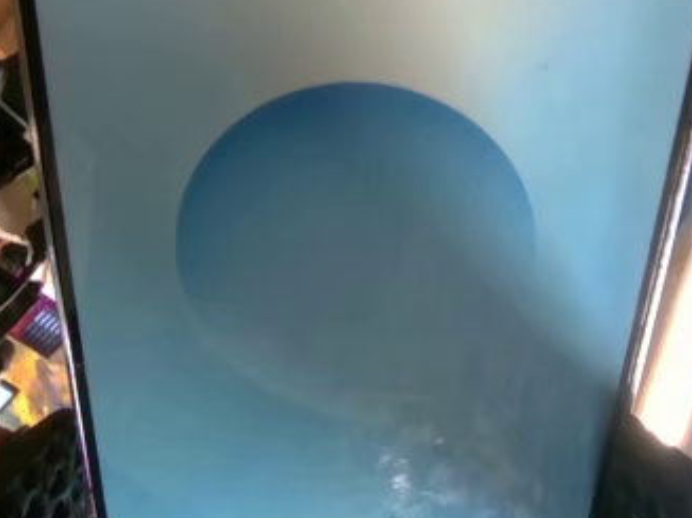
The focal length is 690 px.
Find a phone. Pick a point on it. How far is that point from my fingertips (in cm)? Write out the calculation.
Where the fingertips would meet: at (339, 445), depth ≈ 9.5 cm
Phone: at (371, 17), depth ≈ 6.9 cm
Forward = object depth - fingertip depth = 6.9 - 9.5 = -2.6 cm
Right of the fingertips ≈ 0.3 cm
Down from the fingertips ≈ -5.2 cm
Straight-line distance = √(forward² + right² + down²) = √((-2.6)² + 0.3² + (-5.2)²) = 5.8 cm
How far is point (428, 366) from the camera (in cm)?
8.3
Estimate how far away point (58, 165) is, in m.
0.07
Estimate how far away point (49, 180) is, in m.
0.07
